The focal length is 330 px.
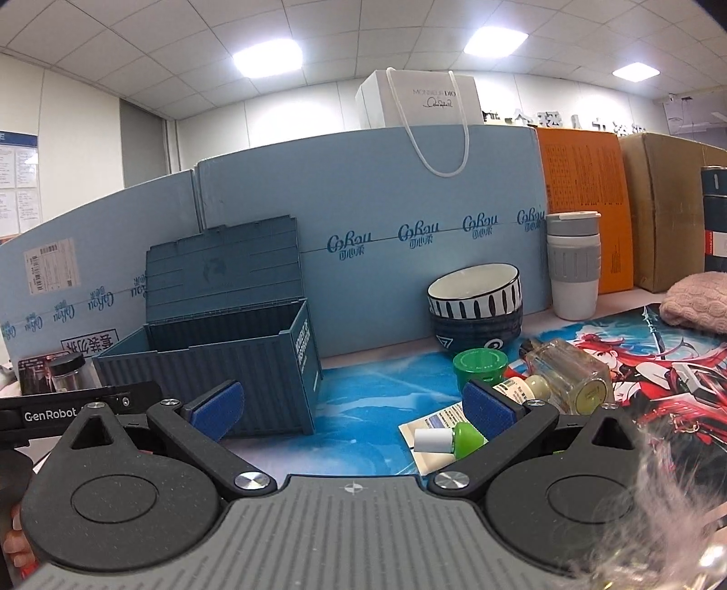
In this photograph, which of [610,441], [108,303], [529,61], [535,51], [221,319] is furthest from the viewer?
[529,61]

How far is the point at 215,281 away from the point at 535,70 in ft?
16.117

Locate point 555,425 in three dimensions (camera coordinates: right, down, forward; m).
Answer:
(0.055, 0.033, 0.075)

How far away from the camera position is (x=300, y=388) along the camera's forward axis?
0.266 meters

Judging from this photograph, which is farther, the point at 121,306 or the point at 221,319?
the point at 121,306

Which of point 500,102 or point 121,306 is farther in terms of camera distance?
point 500,102

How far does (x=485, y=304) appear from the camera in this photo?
32.8 cm

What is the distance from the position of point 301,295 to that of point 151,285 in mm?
199

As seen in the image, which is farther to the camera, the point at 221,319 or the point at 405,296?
the point at 405,296

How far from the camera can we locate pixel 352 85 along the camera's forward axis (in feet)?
11.742

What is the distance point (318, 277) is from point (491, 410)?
0.328 meters

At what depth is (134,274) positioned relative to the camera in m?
0.409

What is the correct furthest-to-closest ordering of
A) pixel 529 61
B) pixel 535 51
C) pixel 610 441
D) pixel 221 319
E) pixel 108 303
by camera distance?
pixel 529 61 > pixel 535 51 > pixel 108 303 > pixel 221 319 > pixel 610 441

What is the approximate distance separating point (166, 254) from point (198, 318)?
10.0 cm

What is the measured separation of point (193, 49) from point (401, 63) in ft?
7.685

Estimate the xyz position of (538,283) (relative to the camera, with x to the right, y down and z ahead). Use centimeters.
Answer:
(27.8, -2.6, 44.9)

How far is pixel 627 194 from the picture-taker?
0.432 metres

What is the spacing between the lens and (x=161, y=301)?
372 mm

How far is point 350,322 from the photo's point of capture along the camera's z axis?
0.431 meters

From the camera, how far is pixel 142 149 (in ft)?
9.721

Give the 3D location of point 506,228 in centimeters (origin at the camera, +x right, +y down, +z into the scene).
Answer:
(21.4, -10.0, 42.5)

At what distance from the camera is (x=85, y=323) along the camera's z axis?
1.346 feet

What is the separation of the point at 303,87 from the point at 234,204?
161.63 inches
